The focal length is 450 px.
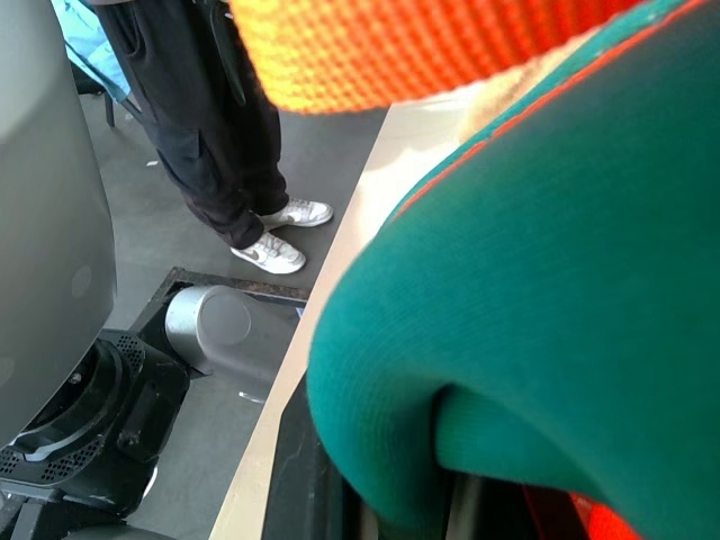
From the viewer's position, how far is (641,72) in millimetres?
37

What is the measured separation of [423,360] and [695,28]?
0.038 metres

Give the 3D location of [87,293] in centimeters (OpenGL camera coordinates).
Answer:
(-12.7, -1.1, -21.1)

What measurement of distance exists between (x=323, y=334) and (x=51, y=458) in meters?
0.264

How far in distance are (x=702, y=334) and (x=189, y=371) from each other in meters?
0.376

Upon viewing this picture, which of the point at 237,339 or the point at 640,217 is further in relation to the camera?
the point at 237,339

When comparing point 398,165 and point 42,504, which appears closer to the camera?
point 42,504

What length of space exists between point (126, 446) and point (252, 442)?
89 millimetres

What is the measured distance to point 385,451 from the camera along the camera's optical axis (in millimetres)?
54

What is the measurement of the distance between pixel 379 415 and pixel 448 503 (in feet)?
0.067

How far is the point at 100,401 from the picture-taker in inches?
9.94

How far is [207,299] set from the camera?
0.375m

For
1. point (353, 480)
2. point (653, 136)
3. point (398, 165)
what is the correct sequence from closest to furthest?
point (653, 136), point (353, 480), point (398, 165)

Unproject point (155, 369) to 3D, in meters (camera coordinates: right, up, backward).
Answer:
(-0.134, -0.068, -0.299)

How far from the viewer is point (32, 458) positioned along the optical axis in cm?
23.9

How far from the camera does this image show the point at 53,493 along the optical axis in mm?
238

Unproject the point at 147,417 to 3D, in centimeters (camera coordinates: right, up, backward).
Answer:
(-13.1, -9.5, -28.2)

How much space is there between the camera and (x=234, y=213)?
0.989m

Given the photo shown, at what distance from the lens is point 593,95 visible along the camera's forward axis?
39 mm

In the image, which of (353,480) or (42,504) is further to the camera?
(42,504)

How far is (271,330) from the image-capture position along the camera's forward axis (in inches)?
17.32

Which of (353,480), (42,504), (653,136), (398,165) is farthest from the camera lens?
(398,165)
